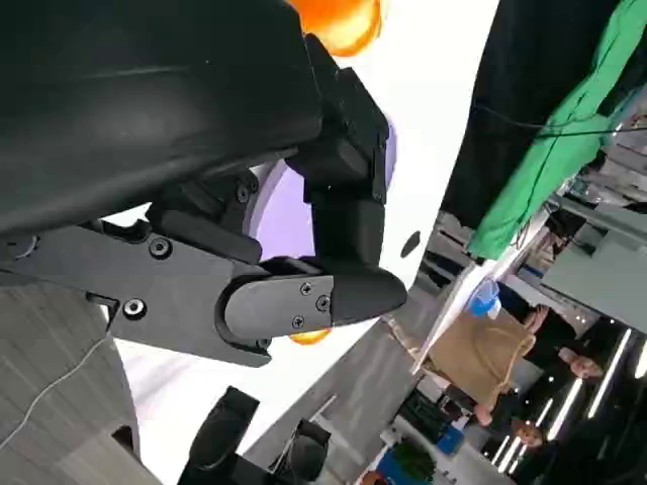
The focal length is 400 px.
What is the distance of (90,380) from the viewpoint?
4.171 feet

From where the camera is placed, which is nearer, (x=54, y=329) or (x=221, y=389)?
(x=221, y=389)

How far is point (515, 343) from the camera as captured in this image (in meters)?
1.253

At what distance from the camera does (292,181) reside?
0.346 m

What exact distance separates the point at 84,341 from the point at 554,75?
1.367 meters

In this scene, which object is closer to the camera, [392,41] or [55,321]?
[392,41]

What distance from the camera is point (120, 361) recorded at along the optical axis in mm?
300

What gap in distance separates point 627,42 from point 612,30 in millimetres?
104

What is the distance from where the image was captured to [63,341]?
113.2 cm

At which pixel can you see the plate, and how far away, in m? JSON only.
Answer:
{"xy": [294, 207], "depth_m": 0.373}

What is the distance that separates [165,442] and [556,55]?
783mm

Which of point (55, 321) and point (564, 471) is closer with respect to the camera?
point (55, 321)

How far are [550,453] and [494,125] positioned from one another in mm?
4804

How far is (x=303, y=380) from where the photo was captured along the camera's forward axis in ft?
2.174

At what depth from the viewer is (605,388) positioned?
404.8 centimetres

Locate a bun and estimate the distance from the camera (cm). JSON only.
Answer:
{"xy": [339, 20], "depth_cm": 25.6}

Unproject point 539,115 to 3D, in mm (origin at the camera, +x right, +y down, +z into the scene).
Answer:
(382, -234, 717)

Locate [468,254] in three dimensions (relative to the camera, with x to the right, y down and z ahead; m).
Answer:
(0.366, 0.026, 1.043)

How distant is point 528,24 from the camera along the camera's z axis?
24.16 inches
